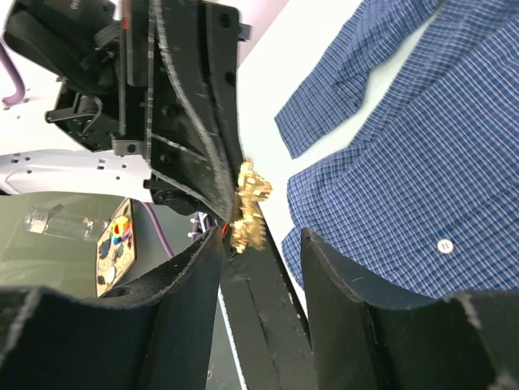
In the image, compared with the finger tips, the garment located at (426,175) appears higher.
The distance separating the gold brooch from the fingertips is 2.0 centimetres.
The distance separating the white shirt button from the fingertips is 22.6 centimetres.
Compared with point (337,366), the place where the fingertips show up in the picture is higher.
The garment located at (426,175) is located 24.0 centimetres from the end effector's fingertips.
